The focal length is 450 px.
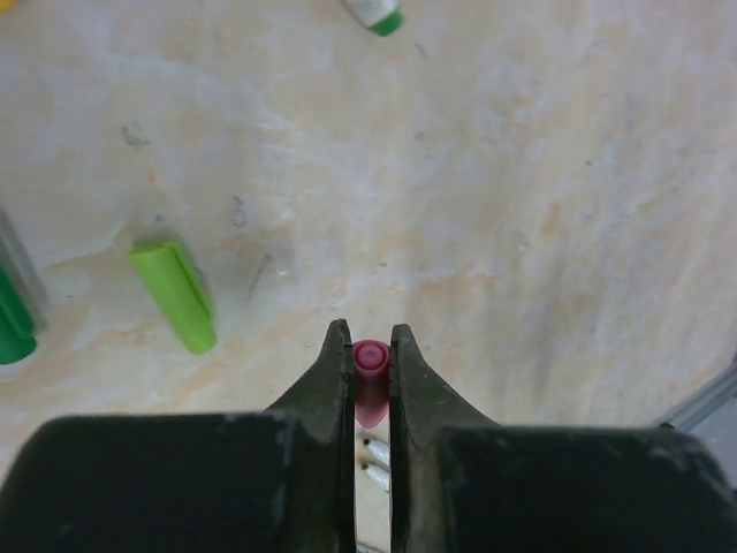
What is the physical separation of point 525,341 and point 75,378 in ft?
0.778

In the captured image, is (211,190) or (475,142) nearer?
(211,190)

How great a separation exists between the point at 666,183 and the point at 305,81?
0.275 metres

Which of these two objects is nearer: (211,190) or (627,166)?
(211,190)

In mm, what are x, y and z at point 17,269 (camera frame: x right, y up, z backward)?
(-100, 2, -124)

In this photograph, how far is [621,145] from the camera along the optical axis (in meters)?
0.261

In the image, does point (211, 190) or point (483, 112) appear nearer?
point (211, 190)

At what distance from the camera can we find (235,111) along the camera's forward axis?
140 mm

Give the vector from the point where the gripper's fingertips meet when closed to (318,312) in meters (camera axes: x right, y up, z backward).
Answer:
(-0.024, 0.004, -0.038)

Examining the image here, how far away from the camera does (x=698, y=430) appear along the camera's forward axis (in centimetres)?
58.5

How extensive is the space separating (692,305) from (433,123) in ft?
1.235

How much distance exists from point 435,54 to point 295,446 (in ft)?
0.550

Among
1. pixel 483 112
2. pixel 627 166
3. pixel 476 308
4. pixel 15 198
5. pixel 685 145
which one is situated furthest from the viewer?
pixel 685 145

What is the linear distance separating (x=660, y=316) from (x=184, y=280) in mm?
395

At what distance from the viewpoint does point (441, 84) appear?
0.178 m

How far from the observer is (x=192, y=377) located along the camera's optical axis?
16.6 cm

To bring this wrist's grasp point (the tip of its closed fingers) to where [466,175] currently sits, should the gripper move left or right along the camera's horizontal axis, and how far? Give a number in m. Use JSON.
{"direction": "right", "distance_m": 0.041}

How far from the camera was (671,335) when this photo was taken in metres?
0.419

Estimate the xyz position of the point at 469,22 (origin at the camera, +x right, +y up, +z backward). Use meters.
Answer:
(0.037, 0.099, -0.174)

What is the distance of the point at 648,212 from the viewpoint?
1.010ft

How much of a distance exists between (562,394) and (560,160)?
0.614 feet

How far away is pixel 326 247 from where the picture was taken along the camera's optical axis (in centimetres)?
17.7

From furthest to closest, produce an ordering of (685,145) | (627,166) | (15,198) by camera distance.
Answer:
(685,145) → (627,166) → (15,198)

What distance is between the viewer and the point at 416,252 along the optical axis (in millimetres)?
204

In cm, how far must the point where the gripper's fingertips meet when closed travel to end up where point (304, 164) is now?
6.5

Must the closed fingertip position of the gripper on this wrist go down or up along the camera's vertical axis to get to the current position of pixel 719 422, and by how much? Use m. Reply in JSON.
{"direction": "down", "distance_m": 0.186}

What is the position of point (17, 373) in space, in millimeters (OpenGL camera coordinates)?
(-107, -29, -134)
